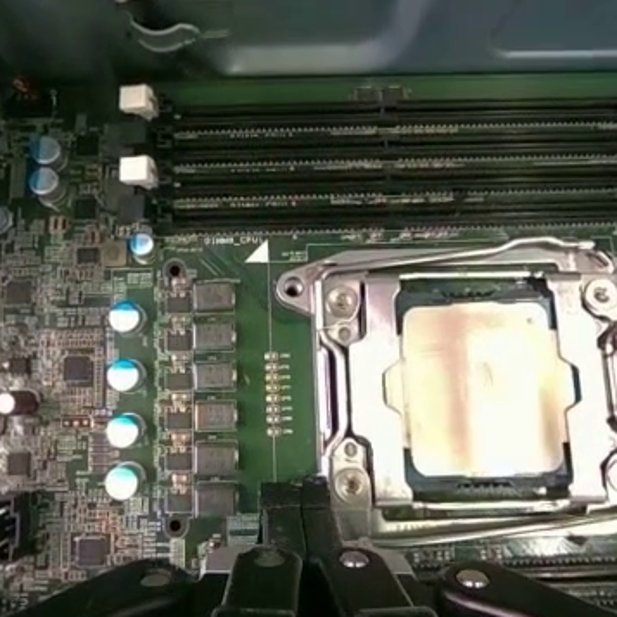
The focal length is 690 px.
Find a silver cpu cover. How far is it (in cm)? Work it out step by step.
Pixel: (481, 417)
Edges: (469, 249), (489, 536)
Size in pixels = √((489 - 469)² + (536 - 249)²) = 288 px
Actual size ≈ 7.4 cm
Depth = focal length · actual size / size in pixels = 690 · 7.4 / 288 = 17.7 cm
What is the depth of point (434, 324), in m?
0.18
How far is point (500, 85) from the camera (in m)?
0.20
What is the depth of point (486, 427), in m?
0.17
